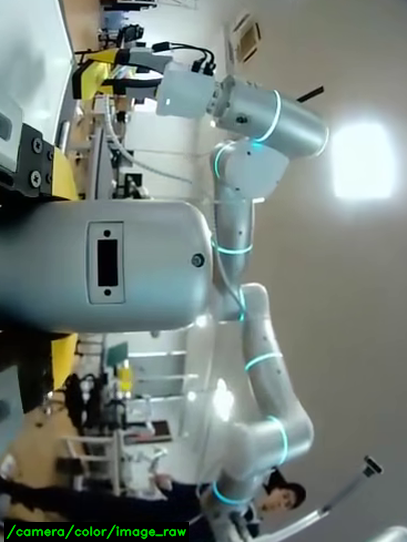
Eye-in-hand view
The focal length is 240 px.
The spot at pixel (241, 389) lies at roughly 333 cm from the camera.
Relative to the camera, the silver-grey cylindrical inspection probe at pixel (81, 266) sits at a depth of 7 cm.
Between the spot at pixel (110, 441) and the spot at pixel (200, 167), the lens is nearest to the spot at pixel (110, 441).
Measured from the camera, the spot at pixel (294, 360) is 238 cm away.
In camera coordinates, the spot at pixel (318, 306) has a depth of 212 cm.
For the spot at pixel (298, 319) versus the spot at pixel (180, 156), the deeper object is the spot at pixel (180, 156).
